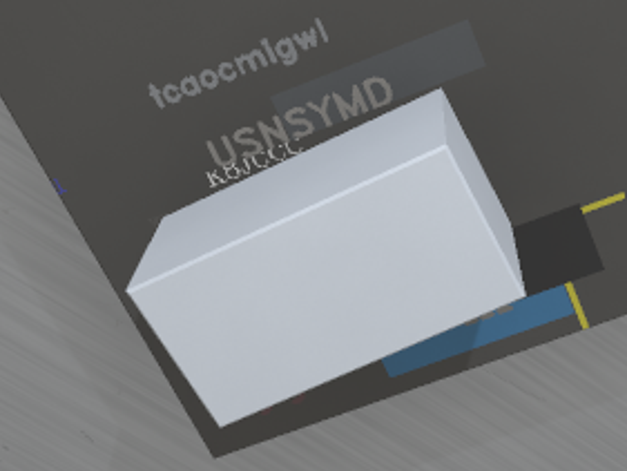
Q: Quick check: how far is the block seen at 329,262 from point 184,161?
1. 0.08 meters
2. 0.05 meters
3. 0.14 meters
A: 2
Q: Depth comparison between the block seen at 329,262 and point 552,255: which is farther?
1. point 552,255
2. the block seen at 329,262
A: 1
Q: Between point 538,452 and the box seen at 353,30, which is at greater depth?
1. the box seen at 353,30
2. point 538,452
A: 2
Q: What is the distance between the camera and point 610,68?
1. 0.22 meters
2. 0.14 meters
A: 1
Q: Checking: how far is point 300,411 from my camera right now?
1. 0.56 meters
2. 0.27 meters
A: 2
